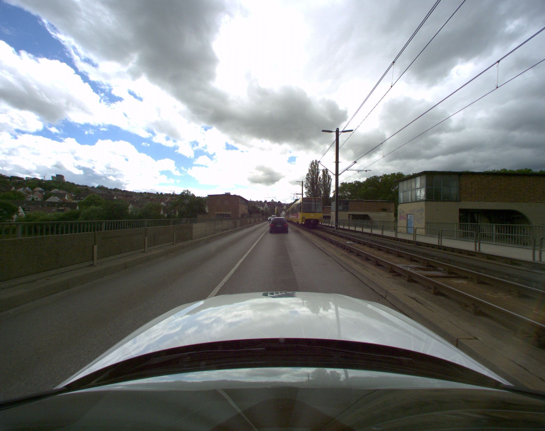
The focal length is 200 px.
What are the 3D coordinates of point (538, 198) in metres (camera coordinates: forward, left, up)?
(17.10, -21.96, 1.31)

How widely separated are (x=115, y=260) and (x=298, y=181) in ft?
140

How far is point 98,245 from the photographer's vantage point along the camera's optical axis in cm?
570

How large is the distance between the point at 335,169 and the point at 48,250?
18.8m

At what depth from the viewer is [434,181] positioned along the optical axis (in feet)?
56.8

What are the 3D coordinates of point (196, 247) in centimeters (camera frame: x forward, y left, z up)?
(1055, 414, -167)

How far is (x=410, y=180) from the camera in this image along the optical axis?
63.9 ft

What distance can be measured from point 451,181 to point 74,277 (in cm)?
2357

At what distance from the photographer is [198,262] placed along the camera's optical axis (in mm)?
6986

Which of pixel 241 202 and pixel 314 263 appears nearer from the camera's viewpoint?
pixel 314 263

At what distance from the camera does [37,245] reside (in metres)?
4.24

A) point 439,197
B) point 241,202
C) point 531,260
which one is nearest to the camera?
point 531,260

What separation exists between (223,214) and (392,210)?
52.8 metres

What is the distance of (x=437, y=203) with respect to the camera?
1719cm

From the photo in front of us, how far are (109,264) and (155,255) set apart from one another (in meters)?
1.60

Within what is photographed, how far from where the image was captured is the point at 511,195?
674 inches

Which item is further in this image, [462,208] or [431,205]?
[462,208]

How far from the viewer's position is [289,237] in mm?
14833

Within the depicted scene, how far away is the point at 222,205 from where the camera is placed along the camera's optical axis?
72907mm

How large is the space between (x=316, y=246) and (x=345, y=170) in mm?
11658

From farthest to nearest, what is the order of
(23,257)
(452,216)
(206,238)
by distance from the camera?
(452,216) > (206,238) > (23,257)

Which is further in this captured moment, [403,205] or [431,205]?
[403,205]

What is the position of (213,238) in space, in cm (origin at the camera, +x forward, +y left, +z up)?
(1425, 436, -168)
